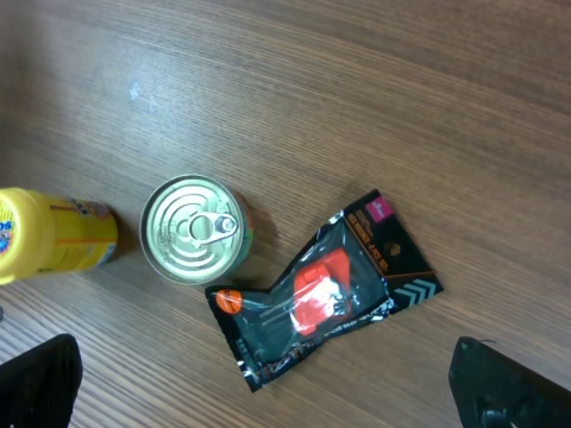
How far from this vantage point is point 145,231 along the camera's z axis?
10.48 inches

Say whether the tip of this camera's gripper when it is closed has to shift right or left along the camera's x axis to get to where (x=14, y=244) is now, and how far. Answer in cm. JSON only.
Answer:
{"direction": "left", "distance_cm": 15.0}

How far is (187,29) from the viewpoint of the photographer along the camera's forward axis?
304 mm

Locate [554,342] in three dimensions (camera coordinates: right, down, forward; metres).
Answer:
(0.172, 0.082, 0.254)

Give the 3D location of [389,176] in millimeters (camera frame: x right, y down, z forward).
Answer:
(73, -26, 275)

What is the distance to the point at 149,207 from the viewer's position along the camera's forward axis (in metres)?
0.267

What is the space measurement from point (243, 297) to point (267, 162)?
0.100m

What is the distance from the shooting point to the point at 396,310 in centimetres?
26.5

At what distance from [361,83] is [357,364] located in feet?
0.654

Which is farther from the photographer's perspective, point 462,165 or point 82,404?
point 82,404

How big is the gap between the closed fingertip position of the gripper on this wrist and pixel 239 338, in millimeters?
180

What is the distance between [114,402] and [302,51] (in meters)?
0.309

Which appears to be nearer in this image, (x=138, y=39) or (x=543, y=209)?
(x=543, y=209)

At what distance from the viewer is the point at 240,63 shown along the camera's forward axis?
296 mm

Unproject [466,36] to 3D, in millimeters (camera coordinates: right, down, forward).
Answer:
(125, -123, 272)

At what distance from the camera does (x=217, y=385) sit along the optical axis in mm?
286

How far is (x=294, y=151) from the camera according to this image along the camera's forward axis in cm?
28.6

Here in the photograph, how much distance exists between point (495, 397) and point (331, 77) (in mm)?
247

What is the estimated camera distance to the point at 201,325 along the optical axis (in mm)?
290

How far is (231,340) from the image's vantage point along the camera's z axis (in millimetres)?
267

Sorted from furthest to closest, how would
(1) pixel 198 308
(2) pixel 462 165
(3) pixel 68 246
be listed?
(1) pixel 198 308
(2) pixel 462 165
(3) pixel 68 246

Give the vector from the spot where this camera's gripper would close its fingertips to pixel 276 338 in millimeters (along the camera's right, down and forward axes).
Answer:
(-1, 49, 166)

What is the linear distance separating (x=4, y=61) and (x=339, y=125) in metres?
0.305

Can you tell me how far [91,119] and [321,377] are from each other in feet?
0.898

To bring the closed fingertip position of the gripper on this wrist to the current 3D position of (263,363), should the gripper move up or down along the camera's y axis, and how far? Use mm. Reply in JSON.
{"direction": "down", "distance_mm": 68}

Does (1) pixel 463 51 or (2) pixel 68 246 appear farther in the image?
(1) pixel 463 51

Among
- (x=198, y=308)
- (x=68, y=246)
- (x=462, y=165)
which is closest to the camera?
(x=68, y=246)
